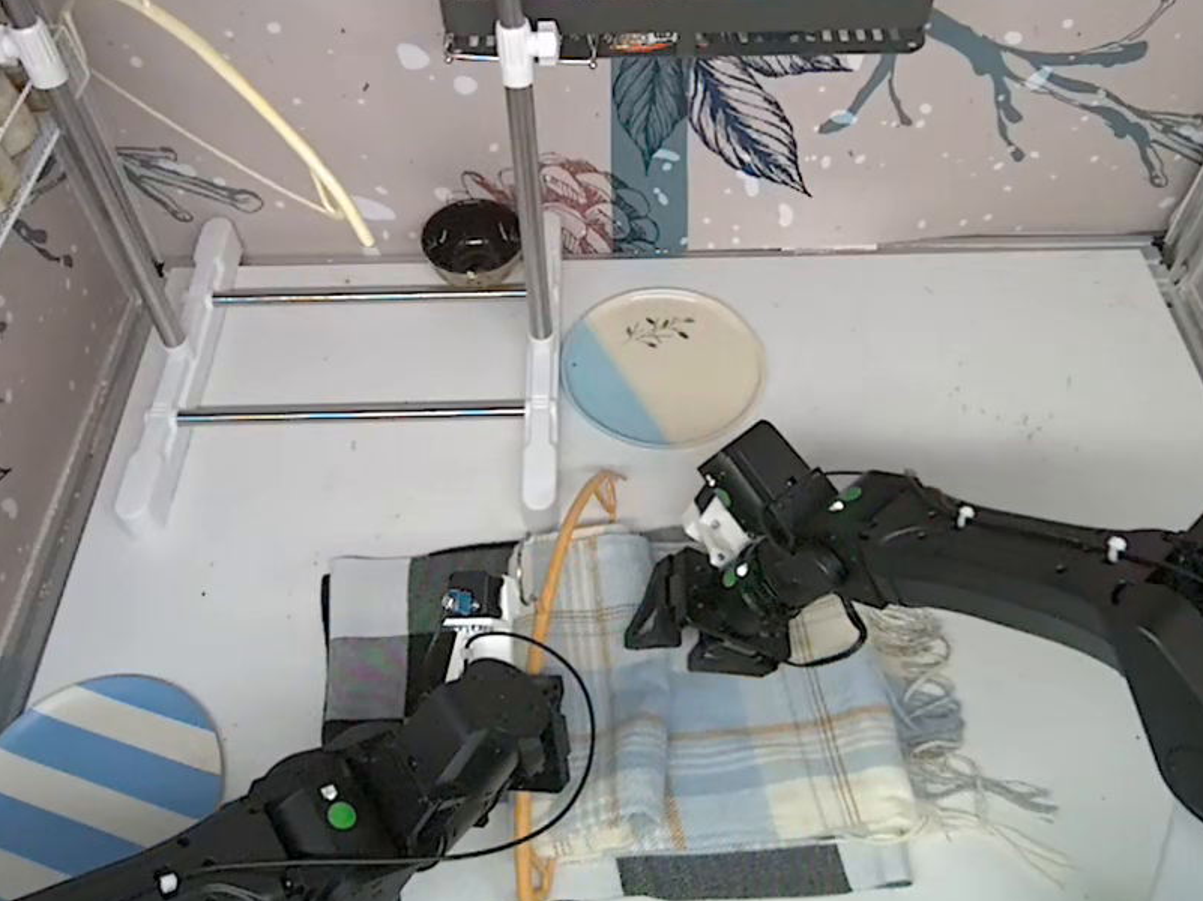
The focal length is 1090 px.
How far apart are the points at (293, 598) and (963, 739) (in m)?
0.581
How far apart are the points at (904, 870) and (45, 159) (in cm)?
86.2
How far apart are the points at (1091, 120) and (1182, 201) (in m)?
0.152
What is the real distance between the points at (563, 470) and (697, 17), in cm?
43.1
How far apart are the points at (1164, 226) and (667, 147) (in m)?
0.589
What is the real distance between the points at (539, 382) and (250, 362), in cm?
31.8
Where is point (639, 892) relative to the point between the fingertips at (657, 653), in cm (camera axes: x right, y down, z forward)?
-1.7, 14.9, -8.9
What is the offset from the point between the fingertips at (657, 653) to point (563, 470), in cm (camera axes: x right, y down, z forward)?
-8.2, -13.1, 15.7
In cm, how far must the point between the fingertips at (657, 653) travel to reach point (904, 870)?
24.0
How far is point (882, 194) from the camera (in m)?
1.253
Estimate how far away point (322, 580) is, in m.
0.973
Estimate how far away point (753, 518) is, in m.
0.764
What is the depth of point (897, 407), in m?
1.104
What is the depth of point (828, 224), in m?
1.260
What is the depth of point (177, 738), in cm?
89.3
